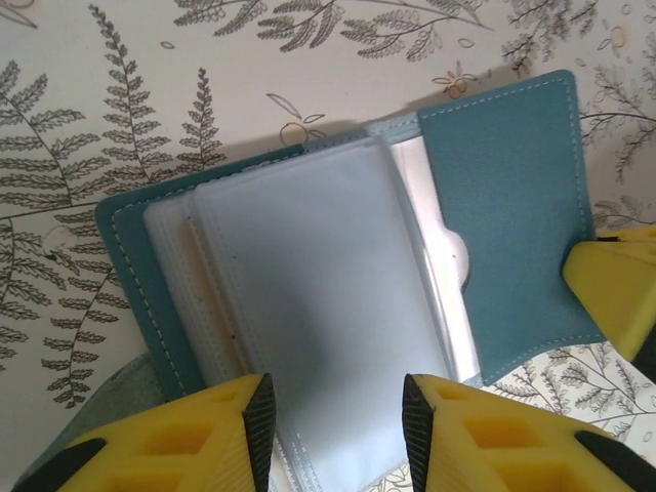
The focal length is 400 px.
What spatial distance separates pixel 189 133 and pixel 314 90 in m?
0.04

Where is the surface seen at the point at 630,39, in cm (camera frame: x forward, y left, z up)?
(17.8, -13.5, 9.3)

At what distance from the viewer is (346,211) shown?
111 mm

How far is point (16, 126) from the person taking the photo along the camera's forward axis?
9.4 cm

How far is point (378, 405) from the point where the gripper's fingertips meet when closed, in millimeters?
27

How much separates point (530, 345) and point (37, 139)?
172mm

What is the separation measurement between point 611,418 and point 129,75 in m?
0.24

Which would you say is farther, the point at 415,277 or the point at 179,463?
the point at 415,277

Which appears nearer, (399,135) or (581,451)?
(581,451)

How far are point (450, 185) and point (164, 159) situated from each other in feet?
0.30

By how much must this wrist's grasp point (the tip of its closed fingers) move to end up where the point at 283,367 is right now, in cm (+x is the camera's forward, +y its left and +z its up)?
(1.1, 1.4, 0.3)

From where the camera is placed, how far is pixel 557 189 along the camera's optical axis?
146 millimetres

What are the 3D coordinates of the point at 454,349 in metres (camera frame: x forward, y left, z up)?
(0.143, -0.044, -0.037)

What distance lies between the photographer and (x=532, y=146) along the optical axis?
141 mm

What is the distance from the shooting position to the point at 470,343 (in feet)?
0.48

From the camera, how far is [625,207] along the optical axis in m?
0.18

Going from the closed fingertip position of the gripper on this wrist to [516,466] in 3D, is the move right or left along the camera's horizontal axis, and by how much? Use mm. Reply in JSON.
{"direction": "right", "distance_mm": 24}

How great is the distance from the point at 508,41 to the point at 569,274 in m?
0.09

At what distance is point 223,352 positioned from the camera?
103 mm

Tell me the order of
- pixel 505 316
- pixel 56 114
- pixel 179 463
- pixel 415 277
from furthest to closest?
1. pixel 505 316
2. pixel 415 277
3. pixel 56 114
4. pixel 179 463

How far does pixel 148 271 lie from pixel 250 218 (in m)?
0.03

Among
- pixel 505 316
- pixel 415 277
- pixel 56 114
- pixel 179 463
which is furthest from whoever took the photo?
pixel 505 316

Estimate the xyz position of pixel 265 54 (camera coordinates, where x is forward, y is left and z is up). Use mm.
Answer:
(116, 19, 56)

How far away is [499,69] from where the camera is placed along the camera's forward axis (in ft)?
0.49

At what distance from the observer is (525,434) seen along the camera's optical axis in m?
0.07

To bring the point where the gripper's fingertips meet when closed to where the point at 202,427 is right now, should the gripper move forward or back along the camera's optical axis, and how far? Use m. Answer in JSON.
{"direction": "back", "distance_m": 0.024}

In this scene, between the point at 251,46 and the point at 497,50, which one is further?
the point at 497,50
